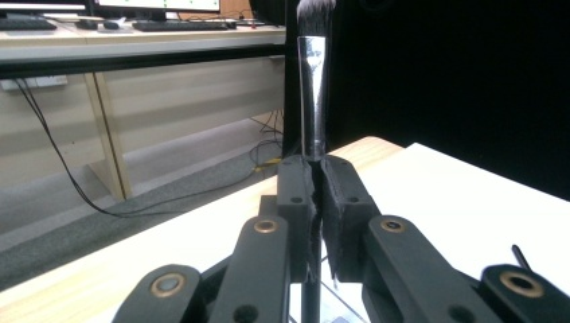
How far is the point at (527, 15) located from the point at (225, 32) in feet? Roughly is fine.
About 4ft

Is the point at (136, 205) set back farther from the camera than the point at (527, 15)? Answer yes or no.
Yes

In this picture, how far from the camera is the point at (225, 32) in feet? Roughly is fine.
About 5ft

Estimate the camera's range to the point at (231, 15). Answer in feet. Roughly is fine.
About 6ft

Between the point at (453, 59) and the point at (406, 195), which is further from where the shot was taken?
The point at (453, 59)

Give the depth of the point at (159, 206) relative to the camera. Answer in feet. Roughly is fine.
About 5ft

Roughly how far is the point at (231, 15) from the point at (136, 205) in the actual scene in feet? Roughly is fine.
About 4ft

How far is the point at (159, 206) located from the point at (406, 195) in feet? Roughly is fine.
About 4ft

